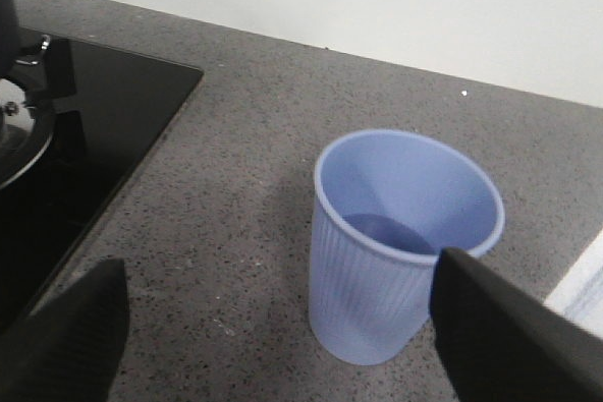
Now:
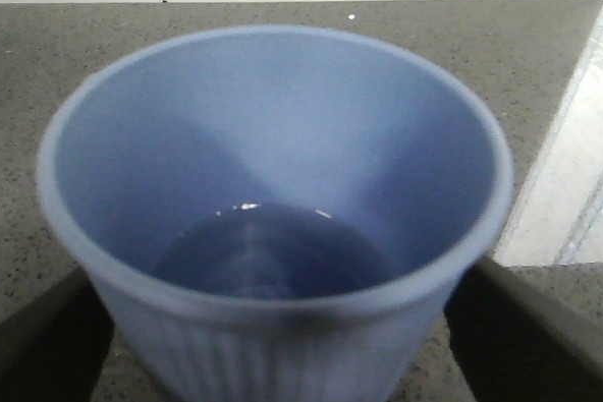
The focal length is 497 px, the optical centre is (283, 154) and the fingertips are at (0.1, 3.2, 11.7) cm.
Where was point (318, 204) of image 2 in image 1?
[407, 222]
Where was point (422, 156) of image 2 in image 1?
[469, 215]
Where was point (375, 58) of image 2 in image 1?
[454, 161]
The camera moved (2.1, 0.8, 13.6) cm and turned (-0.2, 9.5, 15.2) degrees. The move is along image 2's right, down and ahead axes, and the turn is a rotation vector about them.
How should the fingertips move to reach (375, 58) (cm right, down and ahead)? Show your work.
Same point in image 1: (454, 161)
Lens distortion: small
Without the rotation = (454, 161) rotated by (0.2, -9.5, -15.2) degrees = (363, 126)
Shift in y = 126 - 58 = 68 px
Pixels from centre = 126 - 154 = -28 px
Depth = (focal length * move down - pixels from centre * move ahead) / shift = (497 * 0.8 - (-28) * 13.6) / 68 = (397.6 - (-380.8)) / 68 = 778.4 / 68 = 11.4 cm
Right of the camera = (x - centre x) * depth / focal length = (375 - 283) * 11.4 / 497 = 2.1 cm
Down from the camera = (y - centre y) * depth / focal length = (58 - 154) * 11.4 / 497 = -2.2 cm
From the fingertips = (right, down, depth) - fingertips = (2.1, -2.2, 11.4) - (0.1, 3.2, 11.7) = (2.0, -5.4, -0.3) cm
Between the fingers? no
